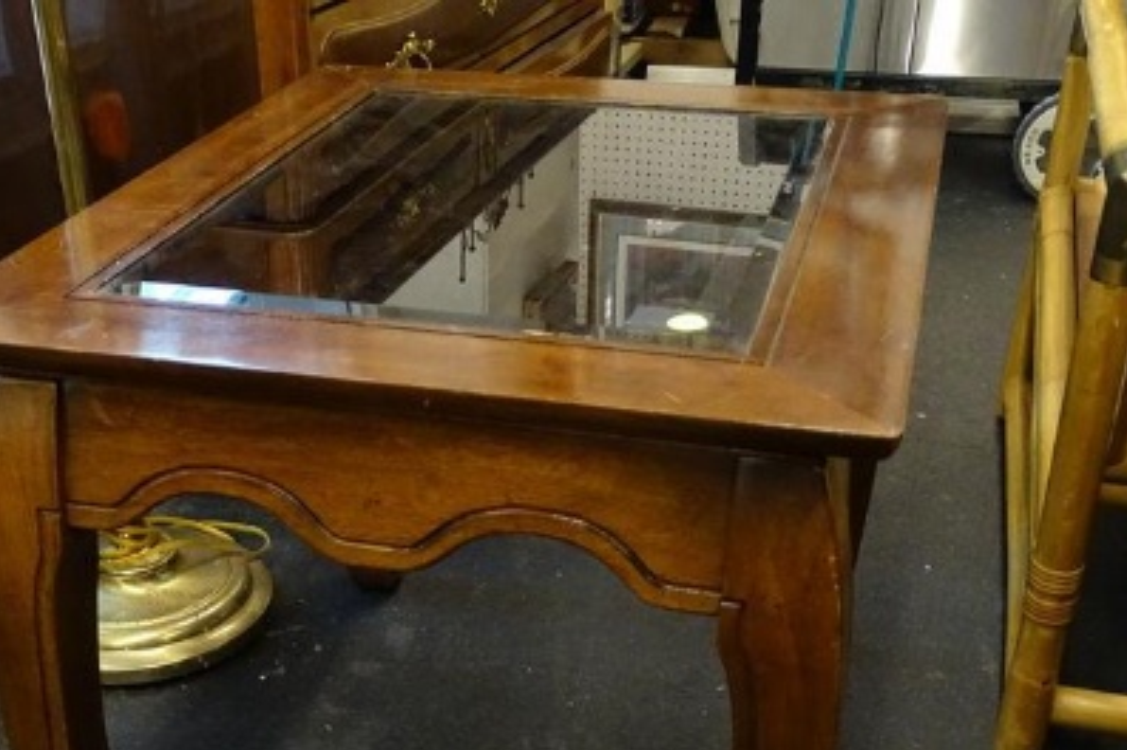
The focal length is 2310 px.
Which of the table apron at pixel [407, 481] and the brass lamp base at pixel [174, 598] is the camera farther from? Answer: brass lamp base
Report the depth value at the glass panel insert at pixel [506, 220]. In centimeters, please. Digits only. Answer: 163.9
